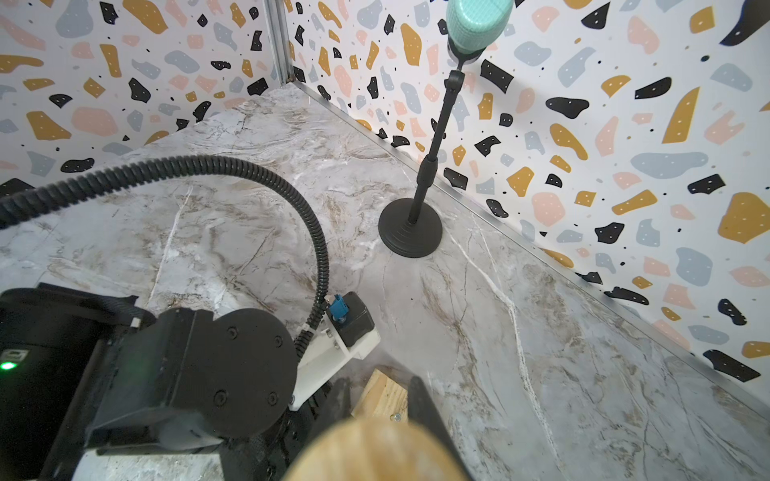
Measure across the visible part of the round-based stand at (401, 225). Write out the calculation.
Physical span ≈ 11.2 cm
Opposite edges: (380, 217), (440, 239)
Span in pixels = √((440 − 380)² + (239 − 217)²) = 64 px
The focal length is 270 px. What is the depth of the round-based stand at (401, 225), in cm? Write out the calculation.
Distance = focal length × physical span / span in pixels = 270 × 11.2 / 64 = 47.2 cm
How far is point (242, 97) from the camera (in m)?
0.70
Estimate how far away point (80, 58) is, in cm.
45.7
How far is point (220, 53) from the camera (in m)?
0.60
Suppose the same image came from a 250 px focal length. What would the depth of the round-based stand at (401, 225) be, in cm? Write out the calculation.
Distance = focal length × physical span / span in pixels = 250 × 11.2 / 64 = 43.8 cm
